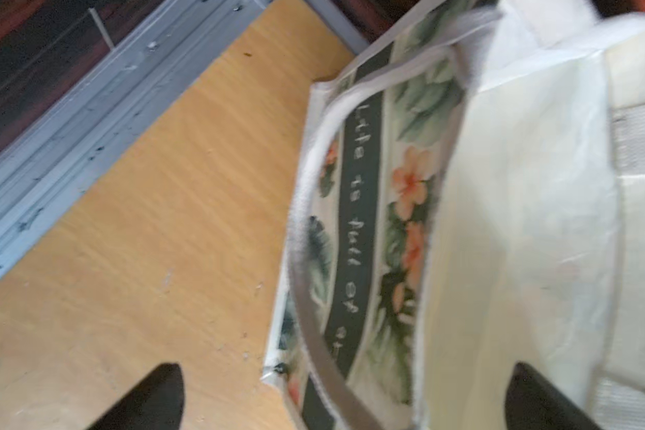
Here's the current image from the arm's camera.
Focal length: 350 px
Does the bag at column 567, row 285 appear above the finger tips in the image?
yes
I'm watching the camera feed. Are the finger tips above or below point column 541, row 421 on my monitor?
above
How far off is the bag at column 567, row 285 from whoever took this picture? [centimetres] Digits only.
24.4
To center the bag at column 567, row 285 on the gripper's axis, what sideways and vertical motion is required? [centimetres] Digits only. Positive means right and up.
(16.4, -8.2)
